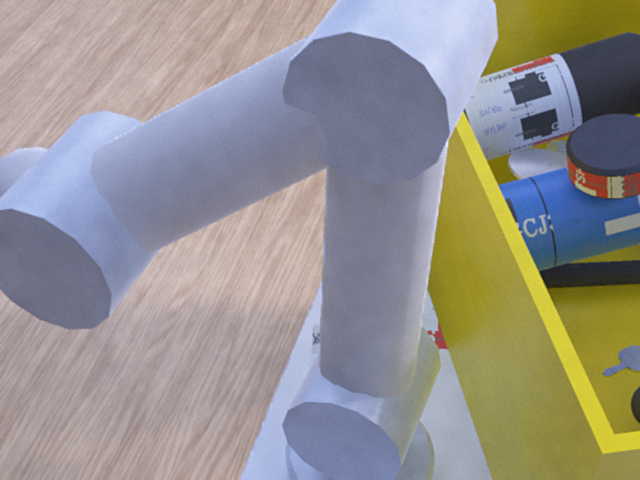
1. Is the distance from the camera to the spot at pixel (420,432) greater than the distance to the spot at pixel (198,51)? Format: JSON
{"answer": false}
2. What's the camera depth reading for the spot at pixel (605,22)? (Unit: cm) Format: JSON
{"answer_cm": 109.3}
3. Out of the spot at pixel (298,121) and the spot at pixel (492,450), which one is the farther away? Format: JSON
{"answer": "spot at pixel (492,450)"}
4. distance camera the spot at pixel (513,115)
(Unit: cm) Format: JSON
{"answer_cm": 102.1}
5. How much distance separates the camera from the spot at pixel (457,170)? (Unit: cm) Format: JSON
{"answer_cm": 84.7}
